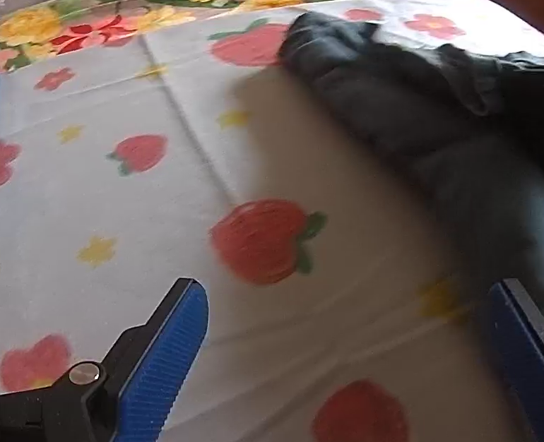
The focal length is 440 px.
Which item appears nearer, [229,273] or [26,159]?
[229,273]

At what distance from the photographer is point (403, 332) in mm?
167

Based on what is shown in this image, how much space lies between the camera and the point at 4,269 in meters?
0.20

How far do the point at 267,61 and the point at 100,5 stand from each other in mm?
1033

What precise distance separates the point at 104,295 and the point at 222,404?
0.242 feet

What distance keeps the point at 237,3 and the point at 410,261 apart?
1047 millimetres

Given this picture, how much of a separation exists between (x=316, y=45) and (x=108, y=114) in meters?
0.15

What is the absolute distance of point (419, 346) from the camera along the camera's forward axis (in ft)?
0.53

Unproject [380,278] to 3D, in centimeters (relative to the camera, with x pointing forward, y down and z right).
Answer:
(18.5, 2.5, 4.6)

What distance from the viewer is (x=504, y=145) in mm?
187

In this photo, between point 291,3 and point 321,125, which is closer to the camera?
point 321,125

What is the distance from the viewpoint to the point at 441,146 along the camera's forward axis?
0.20 meters

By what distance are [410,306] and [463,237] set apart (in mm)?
40

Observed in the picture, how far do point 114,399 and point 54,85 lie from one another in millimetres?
309

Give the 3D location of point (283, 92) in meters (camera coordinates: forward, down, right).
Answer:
(0.281, -0.084, 0.006)

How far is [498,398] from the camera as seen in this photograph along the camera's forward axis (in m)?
0.14

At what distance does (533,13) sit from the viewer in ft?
4.14

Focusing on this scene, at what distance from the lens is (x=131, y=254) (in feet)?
0.66

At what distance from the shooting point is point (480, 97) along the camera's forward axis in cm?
19.0

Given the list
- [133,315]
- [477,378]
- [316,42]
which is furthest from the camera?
[316,42]

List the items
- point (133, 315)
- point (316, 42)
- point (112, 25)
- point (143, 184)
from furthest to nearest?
point (112, 25)
point (316, 42)
point (143, 184)
point (133, 315)

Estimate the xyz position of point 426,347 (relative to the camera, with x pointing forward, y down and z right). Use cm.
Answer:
(16.2, 5.2, 6.0)

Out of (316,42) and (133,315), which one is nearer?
(133,315)
